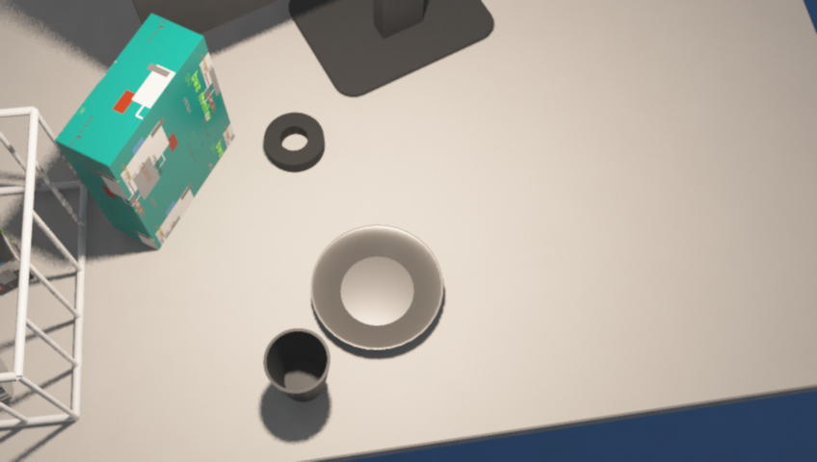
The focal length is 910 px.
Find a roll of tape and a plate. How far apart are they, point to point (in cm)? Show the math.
Roll of tape: pixel (299, 156), depth ~ 104.1 cm
Plate: pixel (377, 287), depth ~ 99.5 cm
Gap across the image ~ 17.3 cm
Depth gap = 104.1 - 99.5 = 4.6 cm
Distance = sqrt(gap across the image**2 + depth gap**2) = sqrt(17.3**2 + 4.6**2) = 17.9 cm
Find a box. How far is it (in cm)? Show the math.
Position in the image: (150, 131)
Edges: (99, 206), (206, 46)
Span in pixels = sqrt((206 - 99)**2 + (206 - 46)**2) = 192 px
Actual span ~ 20.3 cm
Distance = focal length * actual span / span in pixels = 910 * 20.3 / 192 = 96.2 cm
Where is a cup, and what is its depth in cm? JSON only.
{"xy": [298, 364], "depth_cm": 95.8}
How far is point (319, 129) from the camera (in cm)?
105.6
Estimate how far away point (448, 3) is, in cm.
114.3
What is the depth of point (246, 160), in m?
1.059
